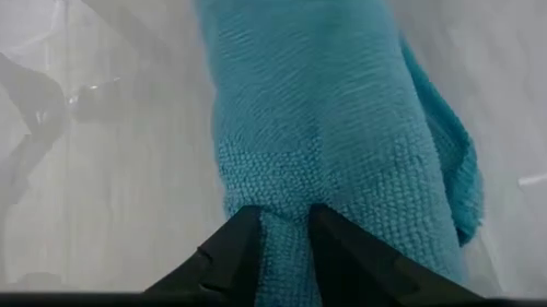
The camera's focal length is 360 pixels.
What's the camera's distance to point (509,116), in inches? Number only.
4.3
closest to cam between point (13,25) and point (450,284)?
point (450,284)
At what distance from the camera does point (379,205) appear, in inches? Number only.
4.1
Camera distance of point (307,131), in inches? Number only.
4.7
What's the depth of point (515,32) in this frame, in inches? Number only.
4.5
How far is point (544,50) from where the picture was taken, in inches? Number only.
4.4
